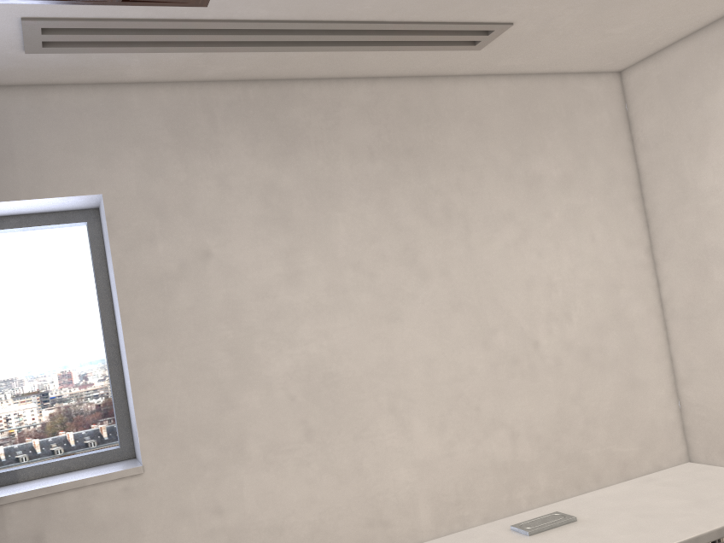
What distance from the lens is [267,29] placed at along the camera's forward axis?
147 inches

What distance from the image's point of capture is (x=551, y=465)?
4.79 meters

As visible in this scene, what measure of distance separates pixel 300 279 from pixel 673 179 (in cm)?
263

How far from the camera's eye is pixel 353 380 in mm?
4377

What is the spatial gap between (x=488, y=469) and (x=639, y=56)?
9.57ft

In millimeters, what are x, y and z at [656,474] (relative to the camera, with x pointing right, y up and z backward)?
(1022, -702, -2578)

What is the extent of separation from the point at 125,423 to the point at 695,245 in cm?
373

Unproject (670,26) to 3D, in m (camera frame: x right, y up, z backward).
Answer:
(1.87, 1.48, -4.55)

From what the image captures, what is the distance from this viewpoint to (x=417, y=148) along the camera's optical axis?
471cm

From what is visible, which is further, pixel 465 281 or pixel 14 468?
pixel 465 281

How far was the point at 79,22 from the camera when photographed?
328 cm

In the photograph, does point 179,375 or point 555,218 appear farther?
point 555,218

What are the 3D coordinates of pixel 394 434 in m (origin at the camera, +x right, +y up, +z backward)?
(0.19, -0.96, -4.43)

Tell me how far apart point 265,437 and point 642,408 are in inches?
103

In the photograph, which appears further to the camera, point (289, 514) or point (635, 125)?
point (635, 125)

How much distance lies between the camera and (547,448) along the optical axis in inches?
189

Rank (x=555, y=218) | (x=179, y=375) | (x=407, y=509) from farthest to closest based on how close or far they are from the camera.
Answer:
(x=555, y=218) > (x=407, y=509) > (x=179, y=375)

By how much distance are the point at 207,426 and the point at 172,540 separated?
1.95 feet

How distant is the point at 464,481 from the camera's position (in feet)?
15.0

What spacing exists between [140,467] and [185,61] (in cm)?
209

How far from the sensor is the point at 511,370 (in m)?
4.77

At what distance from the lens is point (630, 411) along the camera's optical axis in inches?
200

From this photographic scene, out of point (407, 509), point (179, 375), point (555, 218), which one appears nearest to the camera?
point (179, 375)
